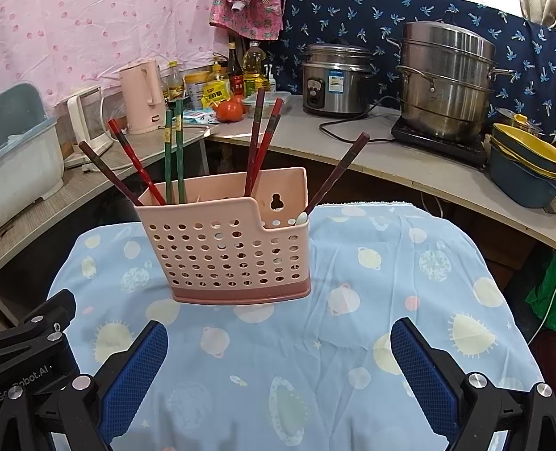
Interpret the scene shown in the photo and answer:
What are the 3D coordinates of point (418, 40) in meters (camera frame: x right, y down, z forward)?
(0.350, -0.478, 0.517)

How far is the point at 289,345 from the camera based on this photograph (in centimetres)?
28.4

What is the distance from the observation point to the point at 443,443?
16.6 centimetres

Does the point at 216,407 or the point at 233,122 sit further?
the point at 233,122

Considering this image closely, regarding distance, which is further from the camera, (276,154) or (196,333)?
(276,154)

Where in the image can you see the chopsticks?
(180, 154)

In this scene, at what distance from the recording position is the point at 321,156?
2.068ft

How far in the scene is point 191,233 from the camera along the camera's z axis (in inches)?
10.98

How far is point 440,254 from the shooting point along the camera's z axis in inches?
14.01

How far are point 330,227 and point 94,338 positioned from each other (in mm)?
377

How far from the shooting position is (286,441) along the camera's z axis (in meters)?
0.197

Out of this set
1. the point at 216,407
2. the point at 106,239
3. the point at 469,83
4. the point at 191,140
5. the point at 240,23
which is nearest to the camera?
the point at 216,407

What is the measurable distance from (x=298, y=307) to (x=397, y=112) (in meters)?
1.013

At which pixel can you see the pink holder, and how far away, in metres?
(232,250), 0.291 metres

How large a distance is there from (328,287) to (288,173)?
0.152m

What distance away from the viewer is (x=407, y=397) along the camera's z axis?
0.216 meters

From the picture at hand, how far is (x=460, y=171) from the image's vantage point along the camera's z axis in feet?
1.902

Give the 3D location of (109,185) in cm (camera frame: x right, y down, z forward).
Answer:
(-38.7, -9.9, 54.8)

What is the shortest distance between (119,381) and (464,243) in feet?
1.482
